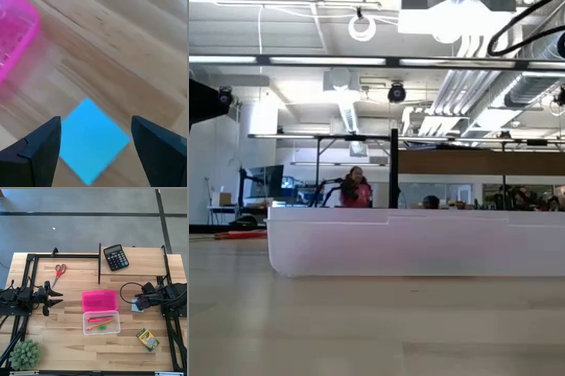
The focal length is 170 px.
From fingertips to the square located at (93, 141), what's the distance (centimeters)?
about 11.0 centimetres
